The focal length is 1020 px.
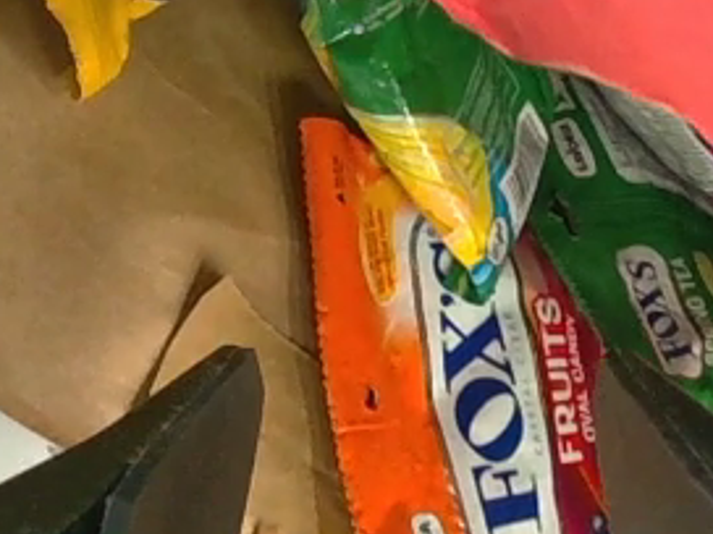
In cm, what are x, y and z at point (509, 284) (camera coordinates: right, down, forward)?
(4.1, 0.4, 26.7)

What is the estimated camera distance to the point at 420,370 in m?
0.248

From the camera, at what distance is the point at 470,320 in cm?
25.7

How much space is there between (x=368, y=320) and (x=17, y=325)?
0.082 meters

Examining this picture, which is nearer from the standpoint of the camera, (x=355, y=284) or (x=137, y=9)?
(x=137, y=9)

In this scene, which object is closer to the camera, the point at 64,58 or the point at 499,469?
the point at 64,58

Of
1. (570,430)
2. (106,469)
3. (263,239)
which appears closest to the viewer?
(106,469)

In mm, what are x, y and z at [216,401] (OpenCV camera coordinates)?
(-17, 17, 130)

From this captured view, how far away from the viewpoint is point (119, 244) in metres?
0.208

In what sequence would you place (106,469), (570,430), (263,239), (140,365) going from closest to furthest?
1. (106,469)
2. (140,365)
3. (263,239)
4. (570,430)

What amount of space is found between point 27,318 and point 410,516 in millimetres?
96

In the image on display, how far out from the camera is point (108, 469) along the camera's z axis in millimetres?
102

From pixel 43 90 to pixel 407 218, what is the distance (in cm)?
9.3

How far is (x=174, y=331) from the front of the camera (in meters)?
0.214

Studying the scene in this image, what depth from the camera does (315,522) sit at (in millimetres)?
227

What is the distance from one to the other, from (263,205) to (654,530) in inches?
5.53

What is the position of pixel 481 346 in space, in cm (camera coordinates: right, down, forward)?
(3.2, 2.0, 25.7)

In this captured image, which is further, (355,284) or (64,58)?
(355,284)

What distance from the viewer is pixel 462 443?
0.246m

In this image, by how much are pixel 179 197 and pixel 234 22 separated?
4.8 cm

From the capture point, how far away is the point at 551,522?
0.254 metres

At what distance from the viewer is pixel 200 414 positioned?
0.122 m

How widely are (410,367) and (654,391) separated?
0.124 metres
